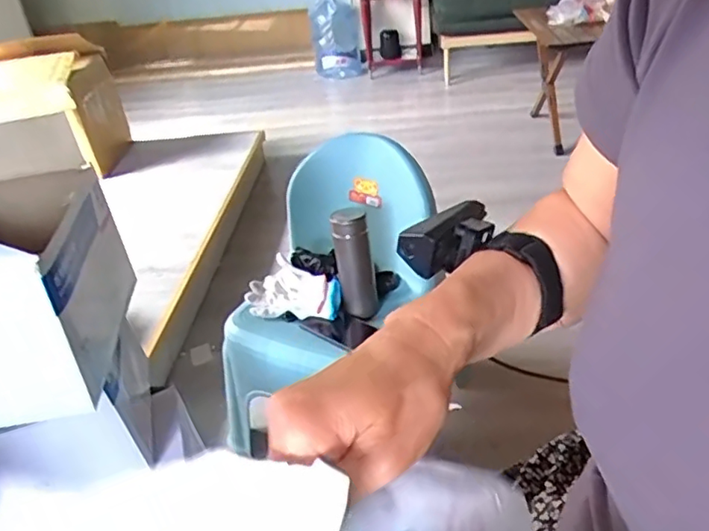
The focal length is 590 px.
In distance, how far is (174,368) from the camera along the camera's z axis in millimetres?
1330

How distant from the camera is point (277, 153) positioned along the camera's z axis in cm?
229.8

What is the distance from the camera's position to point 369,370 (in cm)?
28.1

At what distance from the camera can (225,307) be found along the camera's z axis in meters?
1.644

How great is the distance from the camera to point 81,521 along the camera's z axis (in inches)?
9.52

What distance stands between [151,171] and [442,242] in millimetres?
1709

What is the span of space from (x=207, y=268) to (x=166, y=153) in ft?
1.976

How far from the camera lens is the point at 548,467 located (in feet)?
1.512

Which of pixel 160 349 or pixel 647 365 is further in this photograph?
pixel 160 349

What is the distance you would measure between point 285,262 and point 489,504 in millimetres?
751

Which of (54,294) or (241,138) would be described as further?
(241,138)

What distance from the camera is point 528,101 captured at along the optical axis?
252.9 centimetres

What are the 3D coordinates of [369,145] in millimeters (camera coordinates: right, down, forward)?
(26, -210, 1040)

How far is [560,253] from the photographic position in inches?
15.07

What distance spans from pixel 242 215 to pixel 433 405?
1760 millimetres

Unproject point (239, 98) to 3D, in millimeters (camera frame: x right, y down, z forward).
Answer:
(-539, -784, 2769)

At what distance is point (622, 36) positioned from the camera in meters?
0.281

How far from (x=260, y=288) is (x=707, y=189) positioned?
3.038 feet

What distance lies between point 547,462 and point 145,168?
168.8 cm

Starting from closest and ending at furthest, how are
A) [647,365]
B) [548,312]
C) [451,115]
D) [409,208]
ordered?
[647,365] < [548,312] < [409,208] < [451,115]

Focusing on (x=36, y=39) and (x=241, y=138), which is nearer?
(x=36, y=39)

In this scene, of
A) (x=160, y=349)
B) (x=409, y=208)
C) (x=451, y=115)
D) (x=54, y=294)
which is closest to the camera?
(x=54, y=294)

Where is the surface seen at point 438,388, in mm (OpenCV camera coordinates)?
(40, 59, 285)
